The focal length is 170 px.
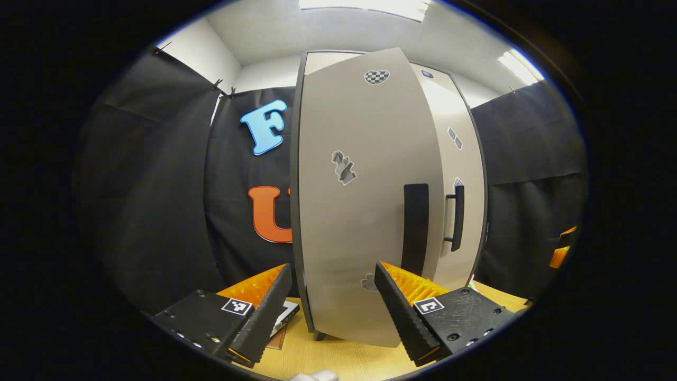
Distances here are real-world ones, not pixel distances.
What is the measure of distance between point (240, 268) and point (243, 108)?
1.171 m

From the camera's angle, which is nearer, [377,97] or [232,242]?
[377,97]

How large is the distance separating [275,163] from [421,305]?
955 millimetres

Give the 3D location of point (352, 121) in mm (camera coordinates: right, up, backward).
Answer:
(29, 147, -284)

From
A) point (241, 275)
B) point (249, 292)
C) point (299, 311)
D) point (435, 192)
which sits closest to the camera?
point (249, 292)

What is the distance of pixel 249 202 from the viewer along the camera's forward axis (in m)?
0.873

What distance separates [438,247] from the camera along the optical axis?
203 millimetres

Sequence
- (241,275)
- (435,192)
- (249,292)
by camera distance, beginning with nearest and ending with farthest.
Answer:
(249,292), (435,192), (241,275)

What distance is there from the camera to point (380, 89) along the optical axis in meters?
0.249

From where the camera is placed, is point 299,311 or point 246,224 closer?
point 299,311

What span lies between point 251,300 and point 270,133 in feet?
3.294

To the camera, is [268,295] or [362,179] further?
[362,179]

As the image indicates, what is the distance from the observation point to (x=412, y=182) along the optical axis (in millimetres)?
230

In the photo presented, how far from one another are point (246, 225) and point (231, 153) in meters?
0.496

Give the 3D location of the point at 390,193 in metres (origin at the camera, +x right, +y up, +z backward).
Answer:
(0.082, -0.002, -0.249)

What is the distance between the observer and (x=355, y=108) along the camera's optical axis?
279 mm

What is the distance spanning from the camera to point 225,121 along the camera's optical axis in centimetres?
83.6

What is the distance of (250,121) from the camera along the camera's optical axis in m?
0.869

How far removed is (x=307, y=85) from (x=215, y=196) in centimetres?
88.0

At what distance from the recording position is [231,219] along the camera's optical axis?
849 mm

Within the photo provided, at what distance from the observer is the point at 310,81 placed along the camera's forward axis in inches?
13.54

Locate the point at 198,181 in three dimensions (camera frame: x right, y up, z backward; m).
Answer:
(-0.767, 0.064, -0.701)

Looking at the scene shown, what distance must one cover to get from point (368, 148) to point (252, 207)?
2.713ft
